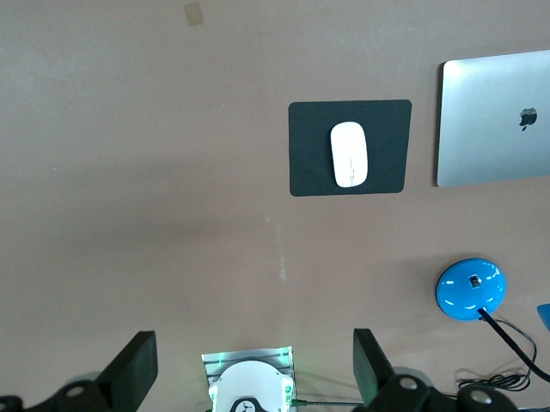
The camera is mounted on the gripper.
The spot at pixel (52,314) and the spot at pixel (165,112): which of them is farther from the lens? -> Between the spot at pixel (52,314) and the spot at pixel (165,112), the one lying at greater depth is the spot at pixel (52,314).
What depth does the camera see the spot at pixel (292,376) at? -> The distance between the lens and the spot at pixel (292,376) is 29.4 inches.
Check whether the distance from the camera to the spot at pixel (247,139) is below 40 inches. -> Yes.
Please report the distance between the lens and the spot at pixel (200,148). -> As far as I can tell, the spot at pixel (200,148) is 22.1 inches from the camera.
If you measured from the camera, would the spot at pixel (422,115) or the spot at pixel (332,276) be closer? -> Of the spot at pixel (332,276) and the spot at pixel (422,115), the one nearer the lens is the spot at pixel (422,115).
